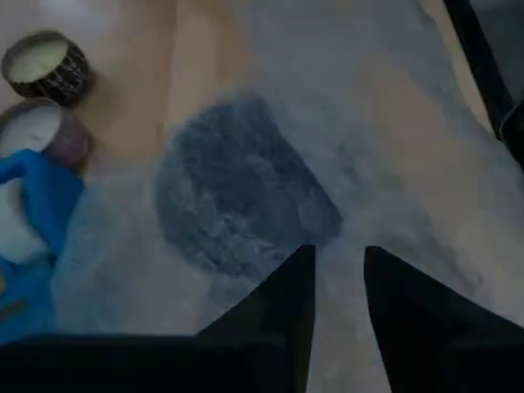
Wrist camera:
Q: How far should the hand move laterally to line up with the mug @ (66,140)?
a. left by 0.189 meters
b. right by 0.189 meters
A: a. left by 0.189 meters
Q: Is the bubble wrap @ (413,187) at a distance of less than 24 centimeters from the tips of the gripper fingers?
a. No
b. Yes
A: b. Yes
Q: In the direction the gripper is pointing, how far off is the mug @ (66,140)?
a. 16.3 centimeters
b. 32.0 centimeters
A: a. 16.3 centimeters
